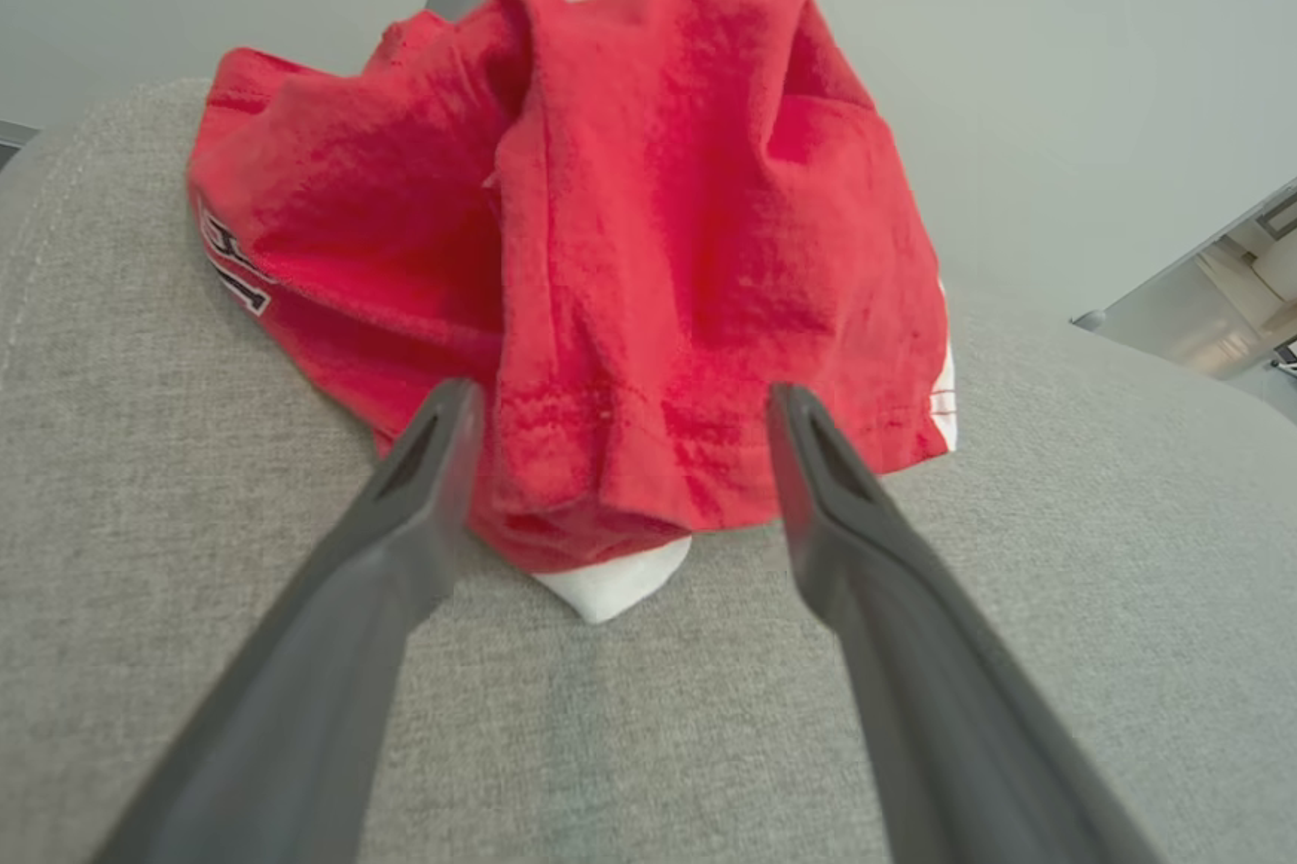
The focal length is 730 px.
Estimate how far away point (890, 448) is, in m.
0.186
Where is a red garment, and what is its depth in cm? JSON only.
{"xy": [579, 213], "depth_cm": 12.3}
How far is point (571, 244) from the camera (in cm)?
12.2
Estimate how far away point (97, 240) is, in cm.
19.0
